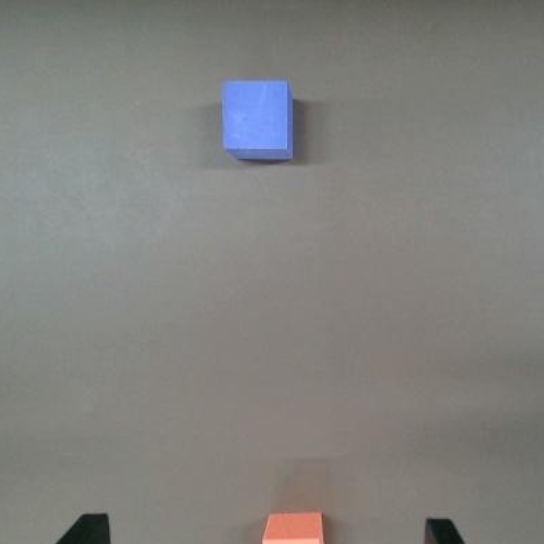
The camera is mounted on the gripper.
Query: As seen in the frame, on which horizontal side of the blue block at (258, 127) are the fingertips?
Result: Right
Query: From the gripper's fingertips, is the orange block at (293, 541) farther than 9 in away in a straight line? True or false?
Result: True
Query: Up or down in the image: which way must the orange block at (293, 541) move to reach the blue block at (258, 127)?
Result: Up
